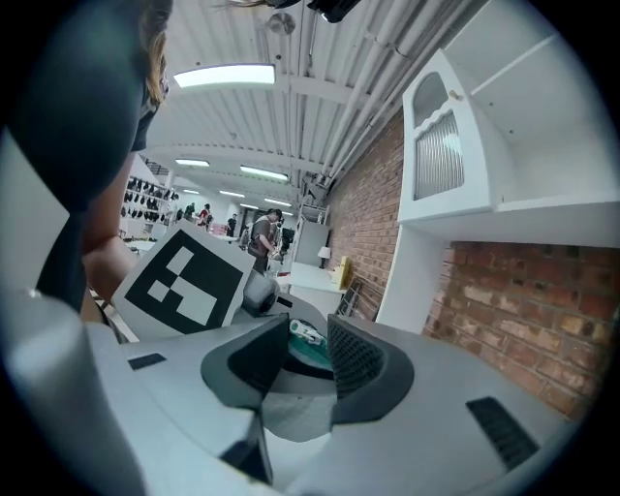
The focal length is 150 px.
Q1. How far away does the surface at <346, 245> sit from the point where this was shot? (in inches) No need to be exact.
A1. 70 inches

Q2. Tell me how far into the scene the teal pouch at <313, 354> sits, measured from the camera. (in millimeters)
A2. 100 millimeters

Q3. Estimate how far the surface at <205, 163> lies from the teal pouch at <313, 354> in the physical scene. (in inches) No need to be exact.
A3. 157 inches

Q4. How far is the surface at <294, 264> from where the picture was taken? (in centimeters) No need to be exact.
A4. 205 centimeters

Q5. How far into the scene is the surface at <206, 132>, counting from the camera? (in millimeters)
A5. 1940 millimeters

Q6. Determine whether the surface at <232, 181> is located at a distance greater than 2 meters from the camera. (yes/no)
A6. yes

